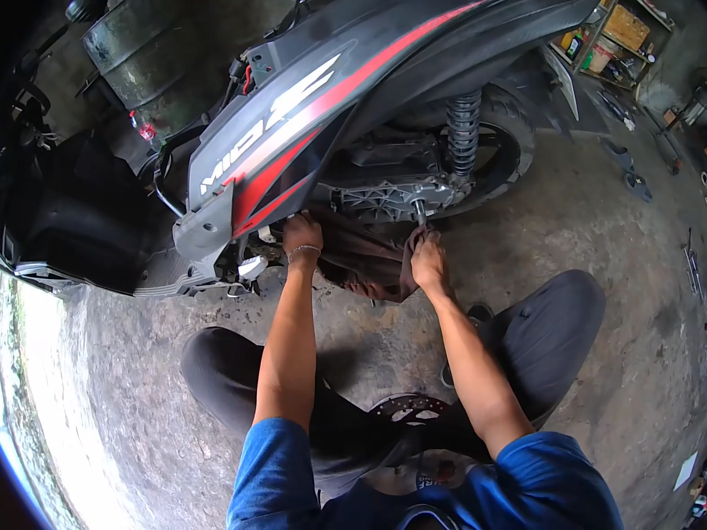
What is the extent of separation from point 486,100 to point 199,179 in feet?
1.496

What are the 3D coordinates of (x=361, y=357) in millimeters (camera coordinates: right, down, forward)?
(19, 265, 751)

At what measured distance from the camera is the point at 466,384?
0.355 m

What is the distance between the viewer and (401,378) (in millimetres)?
723

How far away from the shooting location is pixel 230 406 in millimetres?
294

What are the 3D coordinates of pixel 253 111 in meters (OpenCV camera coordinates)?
(-0.097, -0.143, 0.214)

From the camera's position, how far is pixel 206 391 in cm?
29.4

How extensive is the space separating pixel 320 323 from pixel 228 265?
1.109 feet

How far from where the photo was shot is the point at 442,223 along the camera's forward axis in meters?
0.830

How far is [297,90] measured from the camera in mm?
195

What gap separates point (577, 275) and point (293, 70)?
46.0 centimetres

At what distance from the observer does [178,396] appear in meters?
0.738

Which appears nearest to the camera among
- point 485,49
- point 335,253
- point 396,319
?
point 485,49

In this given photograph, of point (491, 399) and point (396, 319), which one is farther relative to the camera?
point (396, 319)

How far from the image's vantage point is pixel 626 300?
664 mm

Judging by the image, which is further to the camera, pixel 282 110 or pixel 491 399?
pixel 491 399

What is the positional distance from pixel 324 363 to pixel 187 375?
49.5cm

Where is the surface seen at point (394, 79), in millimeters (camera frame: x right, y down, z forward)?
(31, -158, 191)

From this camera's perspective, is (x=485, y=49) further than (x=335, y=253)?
No

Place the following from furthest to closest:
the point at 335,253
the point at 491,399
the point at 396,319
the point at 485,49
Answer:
the point at 396,319
the point at 335,253
the point at 491,399
the point at 485,49

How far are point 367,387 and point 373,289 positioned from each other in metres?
0.318

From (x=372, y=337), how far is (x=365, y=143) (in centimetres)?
54.9

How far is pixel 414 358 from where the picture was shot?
0.733 m
